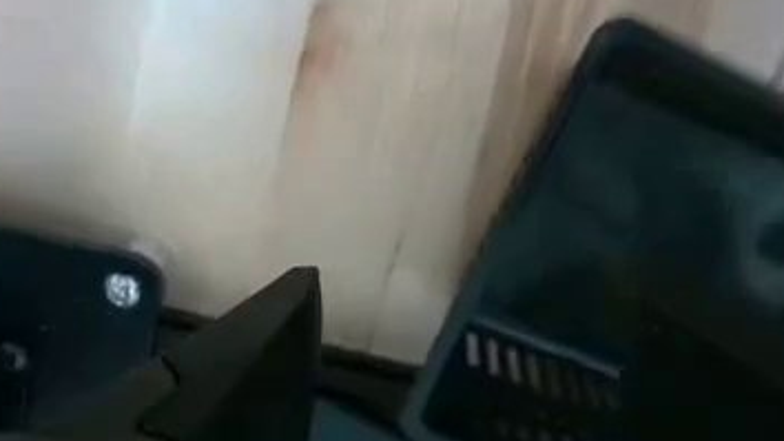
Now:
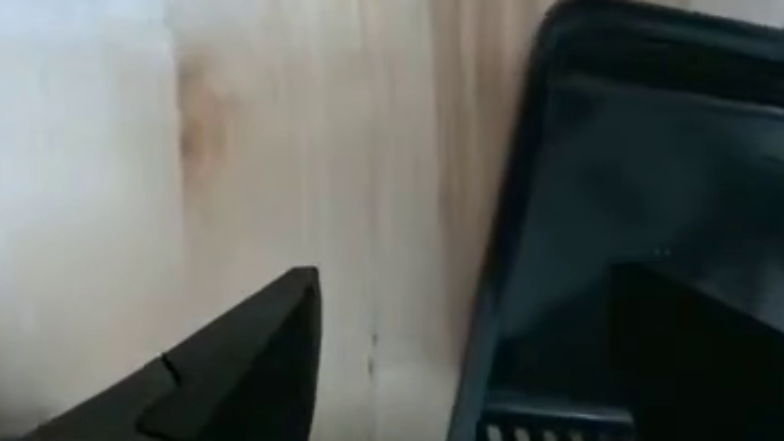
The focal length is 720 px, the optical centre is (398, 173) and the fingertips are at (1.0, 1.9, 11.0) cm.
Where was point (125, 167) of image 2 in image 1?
[255, 65]
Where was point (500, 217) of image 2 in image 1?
[519, 179]
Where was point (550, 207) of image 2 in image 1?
[557, 182]
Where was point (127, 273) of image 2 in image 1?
[232, 146]
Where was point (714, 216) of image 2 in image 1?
[677, 223]
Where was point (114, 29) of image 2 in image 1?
out of view
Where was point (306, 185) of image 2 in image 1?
[383, 117]
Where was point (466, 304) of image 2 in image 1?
[474, 241]
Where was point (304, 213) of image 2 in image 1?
[375, 139]
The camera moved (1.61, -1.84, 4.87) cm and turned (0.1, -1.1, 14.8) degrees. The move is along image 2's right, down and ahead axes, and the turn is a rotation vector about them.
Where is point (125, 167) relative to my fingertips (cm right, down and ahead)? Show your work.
In image 1: (255, 65)
Lens distortion: small
Corrected for the turn = (255, 65) rotated by (-0.1, 1.1, -14.8) degrees = (247, 105)
Disparity in x = 247 - 125 = 122 px
Pixels from centre = 247 - 398 = -151 px
Depth = (focal length * move right - pixels from centre * move ahead) / disparity = (720 * 1.61 - (-151) * 4.87) / 122 = (1159.2 - (-735.37)) / 122 = 1894.57 / 122 = 15.5 cm
Right of the camera = (x - centre x) * depth / focal length = (125 - 398) * 15.5 / 720 = -5.9 cm
Down from the camera = (y - centre y) * depth / focal length = (167 - 173) * 15.5 / 720 = -0.1 cm
From the fingertips = (right, down, depth) - fingertips = (-5.9, -0.1, 15.5) - (1.0, 1.9, 11.0) = (-6.9, -2.0, 4.5) cm
Is that point where the fingertips would close? no
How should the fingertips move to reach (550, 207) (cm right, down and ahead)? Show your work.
In image 1: (557, 182)
Lens distortion: small
Corrected for the turn = (557, 182) rotated by (-0.1, 1.1, -14.8) degrees = (569, 140)
Disparity in y = 140 - 207 = -67 px
Pixels from centre = 140 - 173 = -33 px
Depth = (focal length * move down - pixels from centre * move ahead) / disparity = (720 * (-1.84) - (-33) * 4.87) / (-67) = (-1324.8 - (-160.71)) / (-67) = -1164.09 / (-67) = 17.4 cm
Right of the camera = (x - centre x) * depth / focal length = (550 - 398) * 17.4 / 720 = 3.7 cm
Down from the camera = (y - centre y) * depth / focal length = (207 - 173) * 17.4 / 720 = 0.8 cm
From the fingertips = (right, down, depth) - fingertips = (3.7, 0.8, 17.4) - (1.0, 1.9, 11.0) = (2.7, -1.1, 6.4) cm
Is that point where the fingertips would close? no
